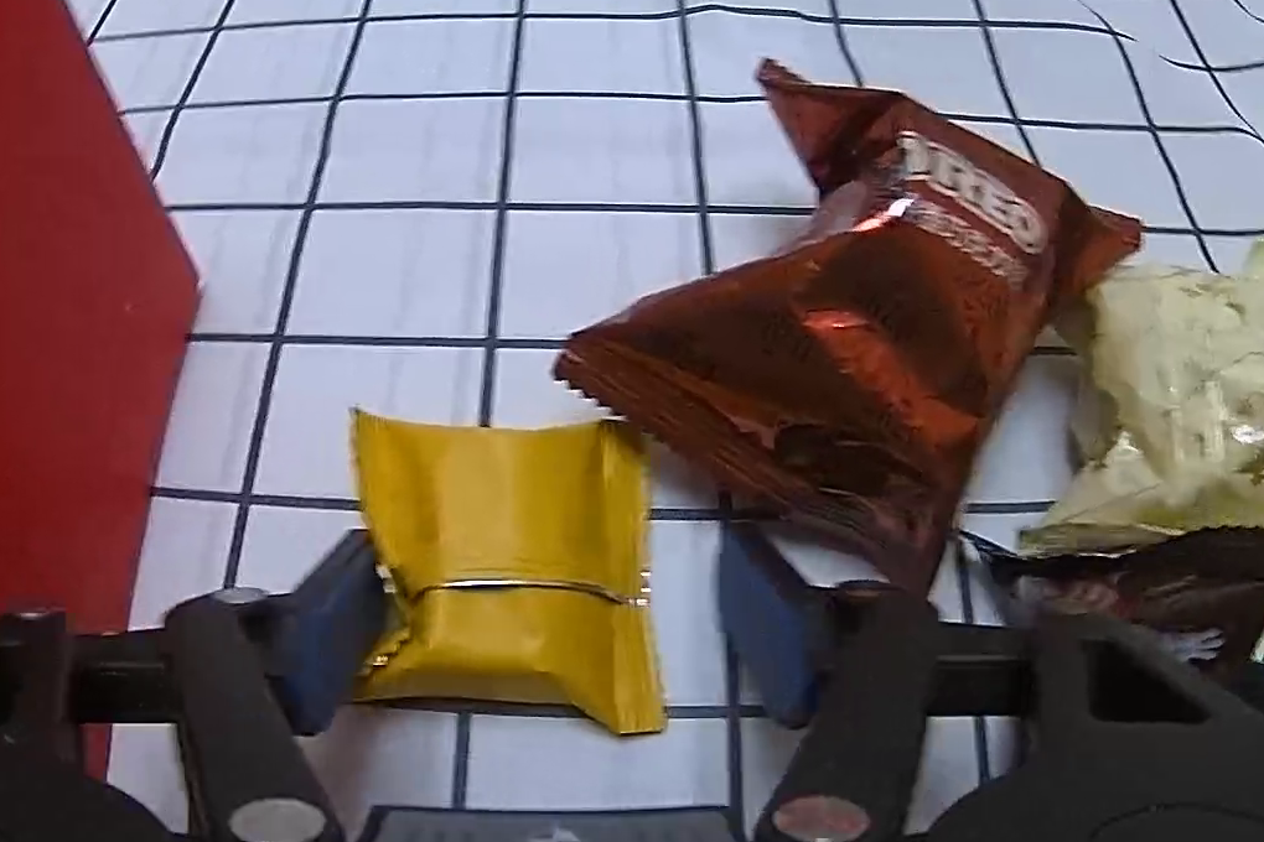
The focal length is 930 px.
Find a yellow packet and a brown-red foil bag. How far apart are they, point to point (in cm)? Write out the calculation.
Yellow packet: at (509, 540), depth ~ 14.8 cm
Brown-red foil bag: at (840, 378), depth ~ 14.2 cm
Offset in the image plane ~ 5.9 cm
Depth offset = 14.8 - 14.2 = 0.6 cm
Straight-line distance = sqrt(offset in the image plane**2 + depth offset**2) = sqrt(5.9**2 + 0.6**2) = 5.9 cm
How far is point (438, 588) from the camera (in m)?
0.143
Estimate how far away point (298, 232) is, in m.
0.215
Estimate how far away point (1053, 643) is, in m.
0.081
